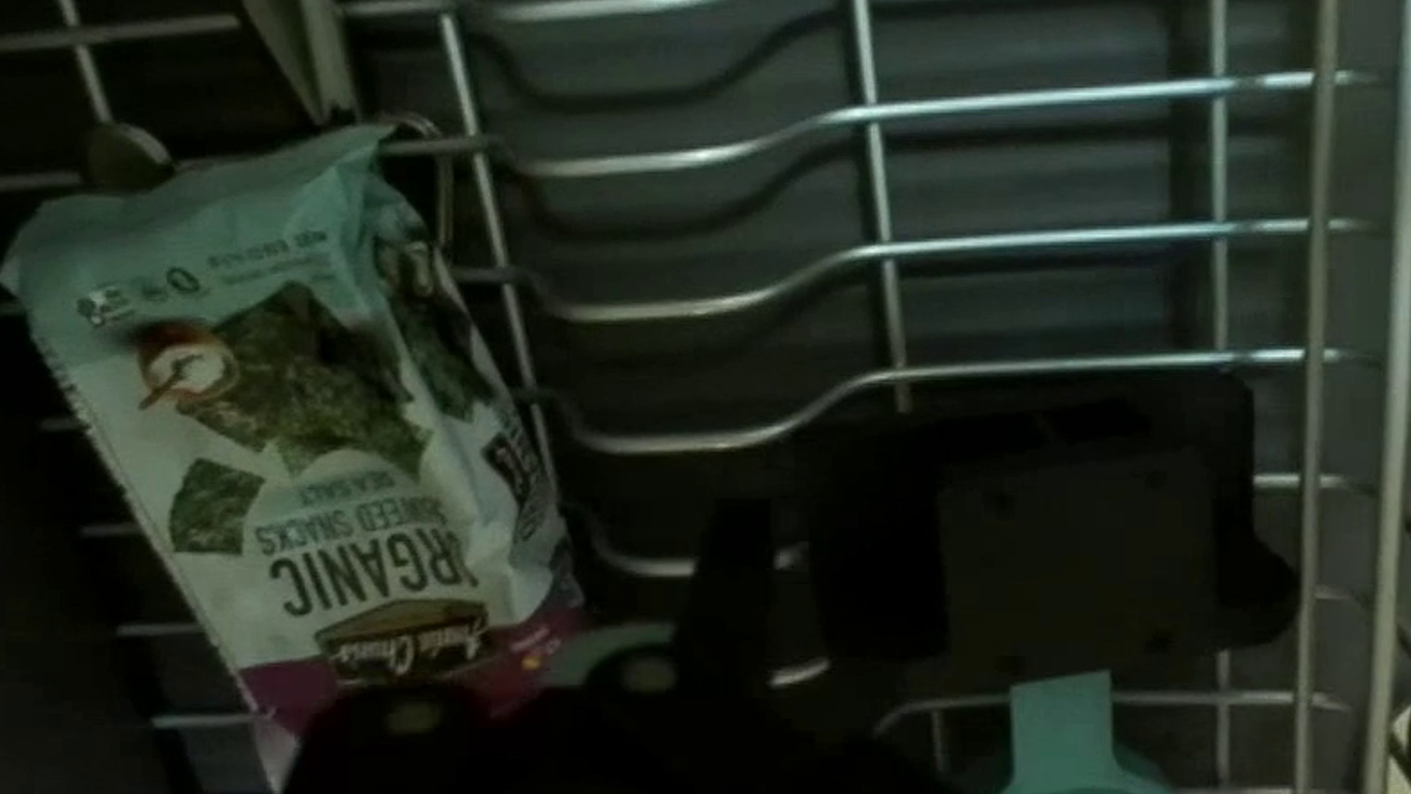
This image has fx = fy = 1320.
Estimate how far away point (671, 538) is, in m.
0.336
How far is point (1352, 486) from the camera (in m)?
0.298
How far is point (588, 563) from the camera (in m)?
0.335
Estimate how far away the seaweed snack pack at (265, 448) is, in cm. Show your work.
Real span ≈ 8.4 cm
Opposite edges: (132, 509), (486, 349)
Apparent span = sqrt((486 - 132)^2 + (509 - 349)^2) = 388 px
Distance from the camera = focal length * real span / apparent span = 1320 * 8.4 / 388 = 28.6 cm
